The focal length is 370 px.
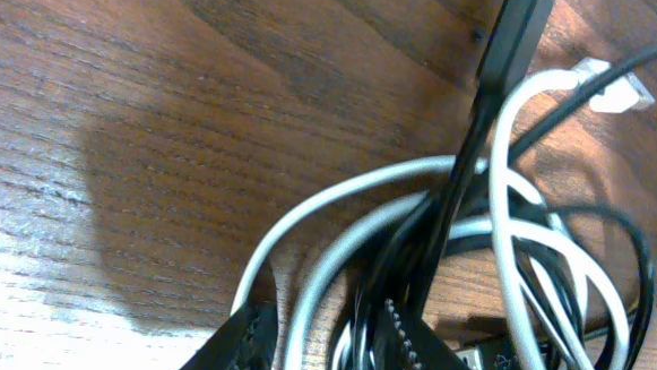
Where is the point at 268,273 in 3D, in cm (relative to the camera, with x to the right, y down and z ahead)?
(-1.5, 2.3, 9.4)

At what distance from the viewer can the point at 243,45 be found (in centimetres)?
7.8

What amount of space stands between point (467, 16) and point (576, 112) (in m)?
0.050

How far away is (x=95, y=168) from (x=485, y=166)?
0.097 metres

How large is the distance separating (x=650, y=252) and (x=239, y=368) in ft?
0.529

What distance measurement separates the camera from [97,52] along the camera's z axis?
0.070 meters

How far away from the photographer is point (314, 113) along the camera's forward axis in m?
0.087

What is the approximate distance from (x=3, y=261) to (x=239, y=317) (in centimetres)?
4.9

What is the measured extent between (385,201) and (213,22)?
2.35 inches

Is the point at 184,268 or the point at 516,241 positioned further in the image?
the point at 516,241

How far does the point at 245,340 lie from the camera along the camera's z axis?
76 mm

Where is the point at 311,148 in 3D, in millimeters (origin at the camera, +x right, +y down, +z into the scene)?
(-4, -9, 89)

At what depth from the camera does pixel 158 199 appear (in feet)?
0.265

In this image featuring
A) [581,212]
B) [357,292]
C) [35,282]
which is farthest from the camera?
[581,212]

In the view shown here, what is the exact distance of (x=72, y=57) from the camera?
6.9 centimetres

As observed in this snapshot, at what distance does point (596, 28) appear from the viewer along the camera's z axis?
4.24 inches

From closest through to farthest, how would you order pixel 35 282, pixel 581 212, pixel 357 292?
pixel 35 282
pixel 357 292
pixel 581 212

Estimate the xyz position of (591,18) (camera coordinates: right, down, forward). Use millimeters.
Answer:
(76, -48, 106)

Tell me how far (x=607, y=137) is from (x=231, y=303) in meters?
0.128

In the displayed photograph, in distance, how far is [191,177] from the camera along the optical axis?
0.268ft

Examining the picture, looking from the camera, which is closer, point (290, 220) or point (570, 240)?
point (290, 220)

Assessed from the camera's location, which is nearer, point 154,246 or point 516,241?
point 154,246

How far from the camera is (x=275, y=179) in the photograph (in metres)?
0.088
